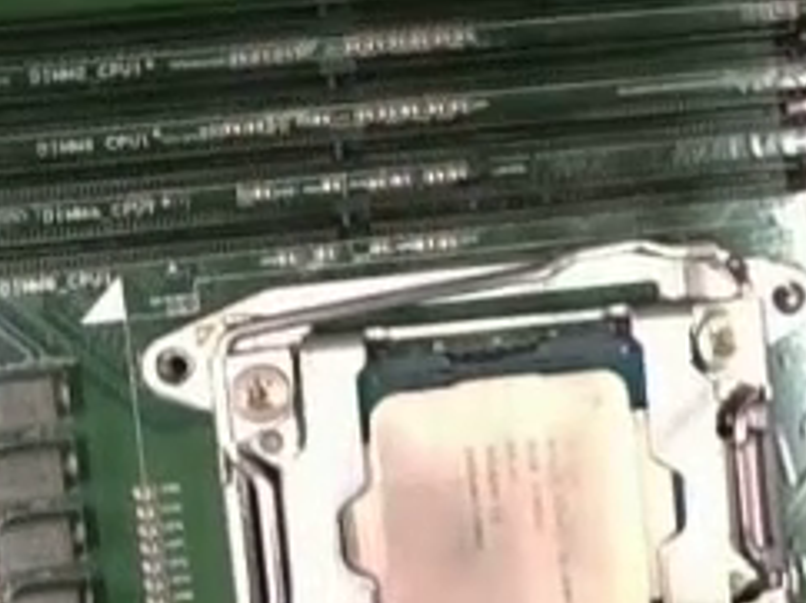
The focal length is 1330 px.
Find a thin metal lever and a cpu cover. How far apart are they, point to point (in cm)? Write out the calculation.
Thin metal lever: pixel (741, 471), depth ≈ 20.0 cm
Cpu cover: pixel (298, 528), depth ≈ 19.3 cm
Offset across the image ≈ 6.6 cm
Depth offset = 20.0 − 19.3 = 0.7 cm
Total distance = √(offset across the image² + depth offset²) = √(6.6² + 0.7²) = 6.6 cm
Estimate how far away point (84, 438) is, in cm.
19.4
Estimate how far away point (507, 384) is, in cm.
19.3
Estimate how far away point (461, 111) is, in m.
0.20
